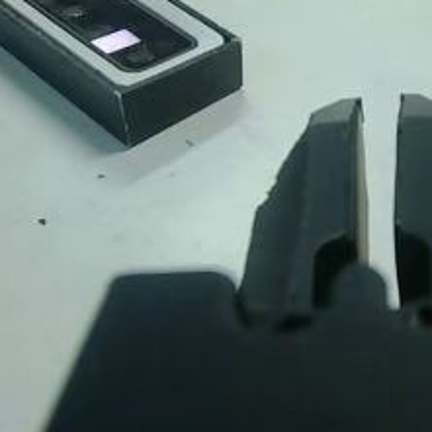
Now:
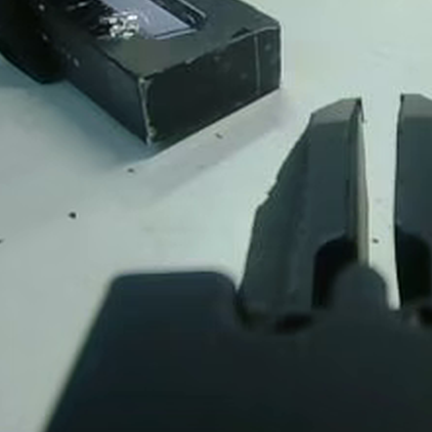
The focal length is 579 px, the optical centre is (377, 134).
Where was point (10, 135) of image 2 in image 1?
out of view
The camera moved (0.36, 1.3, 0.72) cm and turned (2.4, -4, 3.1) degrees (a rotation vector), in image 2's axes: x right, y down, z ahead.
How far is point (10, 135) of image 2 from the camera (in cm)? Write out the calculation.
In image 1: out of view, so can't triangulate
Estimated depth: about 17.4 cm
